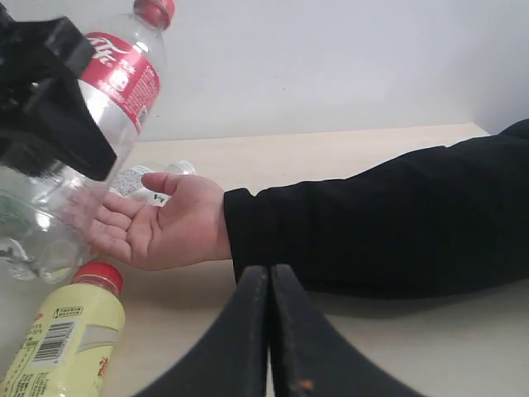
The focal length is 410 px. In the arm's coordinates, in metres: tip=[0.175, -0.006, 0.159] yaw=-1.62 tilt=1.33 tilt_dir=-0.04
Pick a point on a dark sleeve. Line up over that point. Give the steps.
Dark sleeve: at (432, 222)
Spot straight below the gripper: below the image
Offset right in the image ≈ 0.120 m
Offset up in the image ≈ 0.147 m
Image right, in the arm's axes = (cos(yaw), sin(yaw)) = (cos(-1.62), sin(-1.62)) = (-0.049, -0.999)
Image up, in the arm's axes = (-sin(yaw), cos(yaw)) = (0.999, -0.049)
Move = offset right × image right + offset up × image up = 0.120 × (-0.049, -0.999) + 0.147 × (0.999, -0.049) = (0.141, -0.127) m
New position = tip + move = (0.175, -0.006) + (0.141, -0.127) = (0.316, -0.133) m
Distance to move = √(0.141² + (-0.127)²) = 0.190 m
Lined up before moving (within 0.02 m)? 0.190 ≥ 0.02, so no
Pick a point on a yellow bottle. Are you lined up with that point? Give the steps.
Yellow bottle: at (61, 359)
Spot straight below the gripper: below the image
Offset right in the image ≈ -0.127 m
Offset up in the image ≈ 0.070 m
Image right, in the arm's axes = (cos(yaw), sin(yaw)) = (cos(-1.62), sin(-1.62)) = (-0.049, -0.999)
Image up, in the arm's axes = (-sin(yaw), cos(yaw)) = (0.999, -0.049)
Move = offset right × image right + offset up × image up = -0.127 × (-0.049, -0.999) + 0.070 × (0.999, -0.049) = (0.076, 0.123) m
New position = tip + move = (0.175, -0.006) + (0.076, 0.123) = (0.251, 0.117) m
Distance to move = √(0.076² + 0.123²) = 0.145 m
Lined up (within 0.02 m)? 0.145 ≥ 0.02, so no
